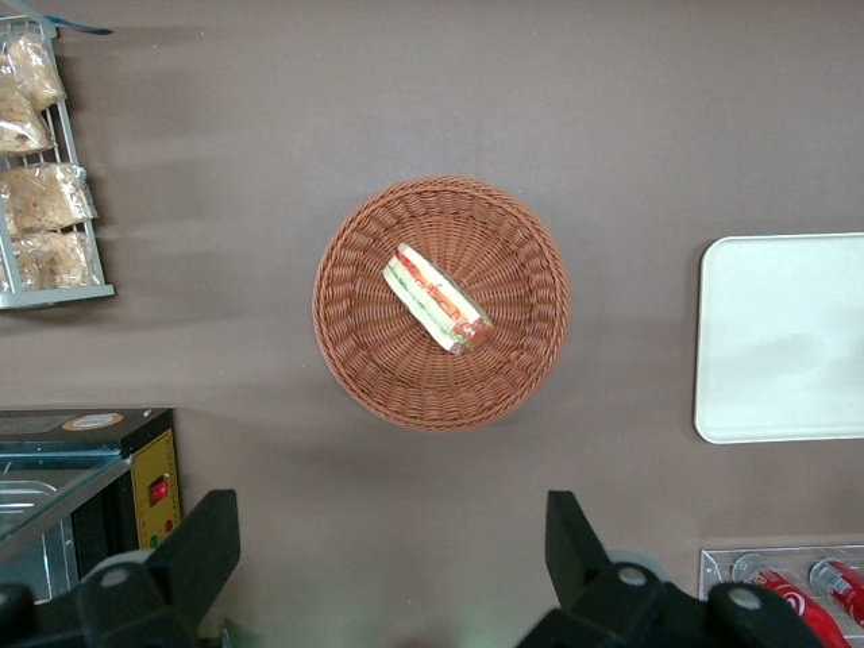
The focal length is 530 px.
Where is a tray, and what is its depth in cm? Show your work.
Location: (780, 307)
Endpoints: (778, 236), (778, 440)
Span in pixels = 440 − 236 = 204 px
Real span ≈ 25.3 cm
Distance = focal length × real span ÷ span in pixels = 530 × 25.3 ÷ 204 = 65.7 cm
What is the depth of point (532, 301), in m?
0.595
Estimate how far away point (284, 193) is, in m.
0.601
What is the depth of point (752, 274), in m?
0.618
